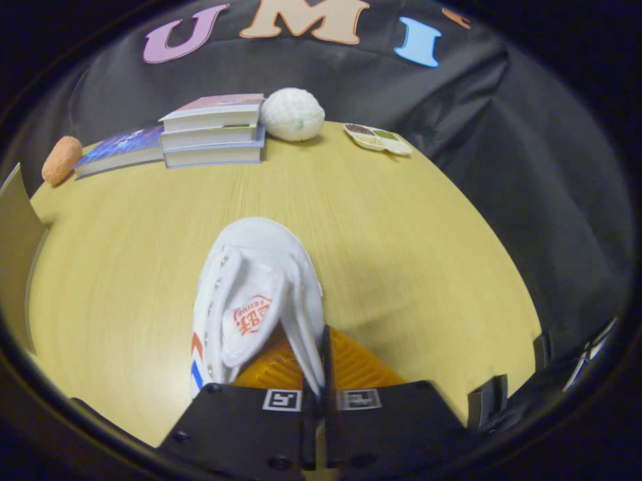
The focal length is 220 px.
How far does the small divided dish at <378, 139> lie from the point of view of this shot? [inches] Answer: 18.3
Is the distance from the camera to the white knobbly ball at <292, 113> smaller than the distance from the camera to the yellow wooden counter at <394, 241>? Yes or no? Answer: No
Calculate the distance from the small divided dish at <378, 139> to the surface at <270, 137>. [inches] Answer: 9.9
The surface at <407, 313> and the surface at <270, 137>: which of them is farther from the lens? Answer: surface at <270, 137>
